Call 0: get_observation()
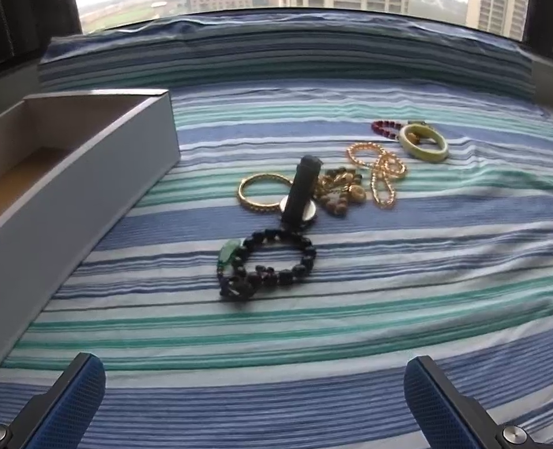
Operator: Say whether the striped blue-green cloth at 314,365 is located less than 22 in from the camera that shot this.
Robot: Yes.
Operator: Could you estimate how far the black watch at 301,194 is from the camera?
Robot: 12.9 in.
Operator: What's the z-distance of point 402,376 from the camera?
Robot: 9.2 in.
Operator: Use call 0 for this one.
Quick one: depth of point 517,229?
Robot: 14.0 in.
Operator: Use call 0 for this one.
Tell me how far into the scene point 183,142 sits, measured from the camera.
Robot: 19.2 in.
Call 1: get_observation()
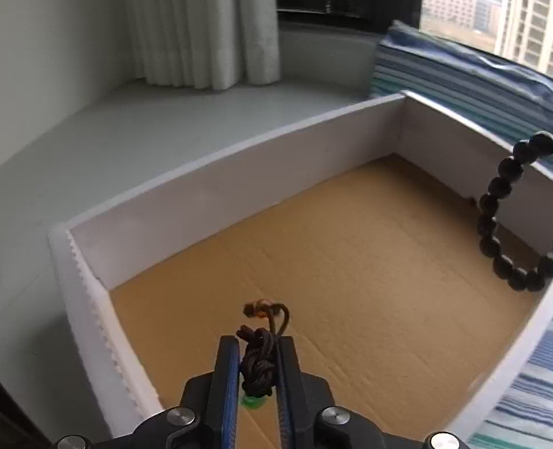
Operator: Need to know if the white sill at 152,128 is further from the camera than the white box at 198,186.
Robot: Yes.
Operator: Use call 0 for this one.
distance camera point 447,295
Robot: 11.3 in.
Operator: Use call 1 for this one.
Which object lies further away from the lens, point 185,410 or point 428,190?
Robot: Point 428,190.
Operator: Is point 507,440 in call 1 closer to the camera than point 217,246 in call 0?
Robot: Yes.
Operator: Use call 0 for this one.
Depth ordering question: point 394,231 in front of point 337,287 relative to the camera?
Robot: No.
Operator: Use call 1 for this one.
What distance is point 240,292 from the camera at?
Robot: 12.8 in.
